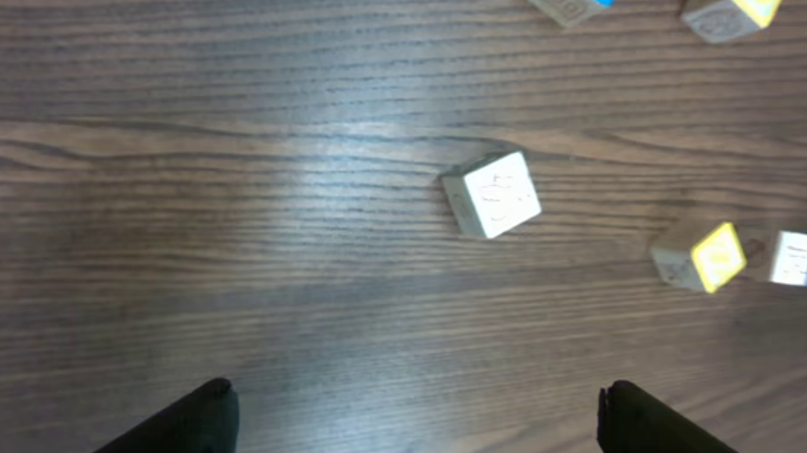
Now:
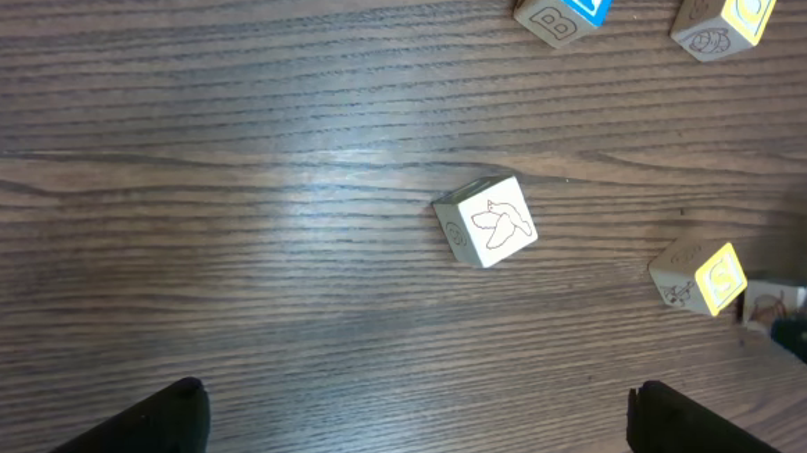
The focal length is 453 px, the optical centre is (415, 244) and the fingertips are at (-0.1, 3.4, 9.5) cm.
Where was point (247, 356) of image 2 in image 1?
[263, 316]
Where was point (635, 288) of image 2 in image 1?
[635, 265]
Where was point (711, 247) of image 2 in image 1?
[711, 227]
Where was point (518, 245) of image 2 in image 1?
[522, 218]
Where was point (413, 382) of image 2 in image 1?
[418, 347]
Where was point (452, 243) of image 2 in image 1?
[457, 215]
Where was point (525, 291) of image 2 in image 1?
[527, 264]
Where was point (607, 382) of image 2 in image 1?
[605, 355]
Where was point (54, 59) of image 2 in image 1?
[86, 29]
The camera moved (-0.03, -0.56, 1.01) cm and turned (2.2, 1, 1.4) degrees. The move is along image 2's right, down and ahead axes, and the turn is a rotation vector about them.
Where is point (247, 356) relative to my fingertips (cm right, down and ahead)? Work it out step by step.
Match in image 1: (263, 316)
Lens distortion: small
Without the rotation = (263, 316) rotated by (-2.2, -1, -1.4) degrees = (255, 338)
Shift in y = 338 − 356 = -18 px
Pixels from centre = 338 − 244 = 94 px
Depth = (focal length × move down − pixels from centre × move ahead) / shift = (453 × (-0.56) − 94 × 1.01) / (-18) = (-253.68 − 94.94) / (-18) = -348.62 / (-18) = 19.4 cm
Right of the camera = (x − centre x) × depth / focal length = (247 − 415) × 19.4 / 453 = -7.2 cm
Down from the camera = (y − centre y) × depth / focal length = (356 − 244) × 19.4 / 453 = 4.8 cm
Offset = (right, down, depth) − fingertips = (-7.2, 4.8, 19.4) − (-0.1, 3.4, 9.5) = (-7.1, 1.4, 9.9) cm
Between the fingers? no
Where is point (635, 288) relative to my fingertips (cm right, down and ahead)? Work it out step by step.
Match in image 1: (635, 265)
Lens distortion: small
Without the rotation = (635, 265) rotated by (-2.2, -1, -1.4) degrees = (626, 277)
Shift in y = 277 − 288 = -11 px
Pixels from centre = 277 − 244 = 33 px
Depth = (focal length × move down − pixels from centre × move ahead) / shift = (453 × (-0.56) − 33 × 1.01) / (-11) = (-253.68 − 33.33) / (-11) = -287.01 / (-11) = 26.1 cm
Right of the camera = (x − centre x) × depth / focal length = (635 − 415) × 26.1 / 453 = 12.7 cm
Down from the camera = (y − centre y) × depth / focal length = (288 − 244) × 26.1 / 453 = 2.5 cm
Offset = (right, down, depth) − fingertips = (12.7, 2.5, 26.1) − (-0.1, 3.4, 9.5) = (12.8, -0.9, 16.6) cm
Between the fingers? no
